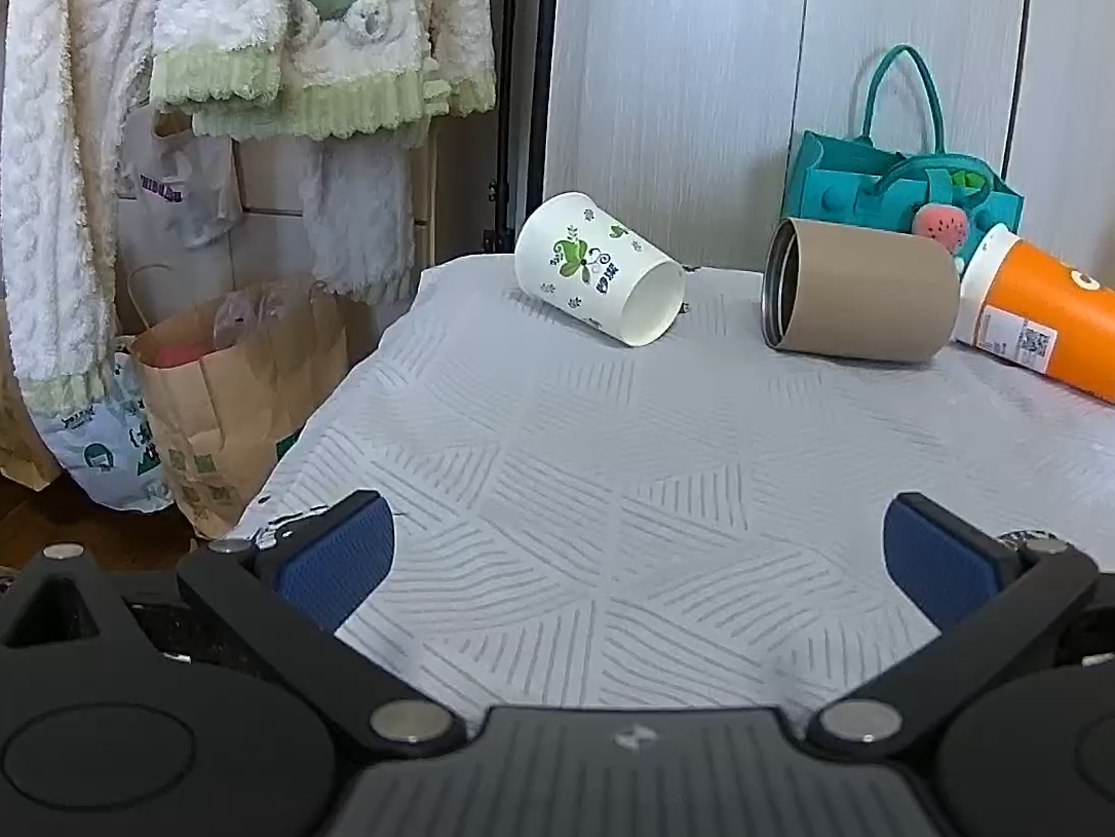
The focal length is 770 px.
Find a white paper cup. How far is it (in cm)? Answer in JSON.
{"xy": [578, 258], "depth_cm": 41.8}
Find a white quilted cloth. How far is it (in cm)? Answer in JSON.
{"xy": [663, 522], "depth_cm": 27.8}
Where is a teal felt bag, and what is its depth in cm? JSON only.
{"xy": [857, 184], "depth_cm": 87.2}
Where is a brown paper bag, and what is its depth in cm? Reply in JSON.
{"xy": [25, 457], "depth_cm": 97.6}
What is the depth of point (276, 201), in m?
1.185
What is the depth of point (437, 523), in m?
0.260
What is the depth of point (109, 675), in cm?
5.6
